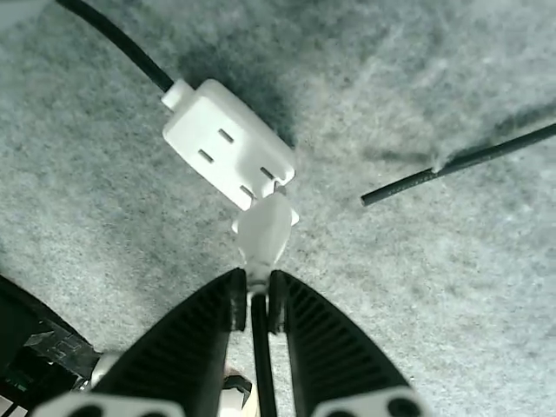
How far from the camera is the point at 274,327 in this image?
0.117 meters

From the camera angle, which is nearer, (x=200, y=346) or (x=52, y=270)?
(x=200, y=346)

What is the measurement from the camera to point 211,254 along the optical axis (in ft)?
0.665

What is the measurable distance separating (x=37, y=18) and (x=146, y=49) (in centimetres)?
4.2

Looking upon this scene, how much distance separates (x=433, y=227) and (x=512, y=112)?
0.058 metres

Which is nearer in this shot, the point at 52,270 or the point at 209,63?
the point at 209,63

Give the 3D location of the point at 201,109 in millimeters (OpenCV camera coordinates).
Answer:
(-31, -36, 142)

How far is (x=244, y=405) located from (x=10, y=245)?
170 mm

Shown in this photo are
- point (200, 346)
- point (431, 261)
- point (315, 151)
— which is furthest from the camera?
point (431, 261)

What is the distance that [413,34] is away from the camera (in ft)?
0.454

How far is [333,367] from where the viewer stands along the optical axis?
9.0 centimetres

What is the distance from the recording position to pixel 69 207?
193 mm

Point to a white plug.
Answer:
[263, 228]

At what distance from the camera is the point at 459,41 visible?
0.455 ft

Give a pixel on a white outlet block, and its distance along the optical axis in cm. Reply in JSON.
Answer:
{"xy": [228, 154], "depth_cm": 15.0}

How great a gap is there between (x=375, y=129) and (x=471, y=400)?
20.2 cm

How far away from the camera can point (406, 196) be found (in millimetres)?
175

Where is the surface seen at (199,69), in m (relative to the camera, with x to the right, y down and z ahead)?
(-0.034, -0.054, 0.152)

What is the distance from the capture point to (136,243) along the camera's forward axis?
0.666ft
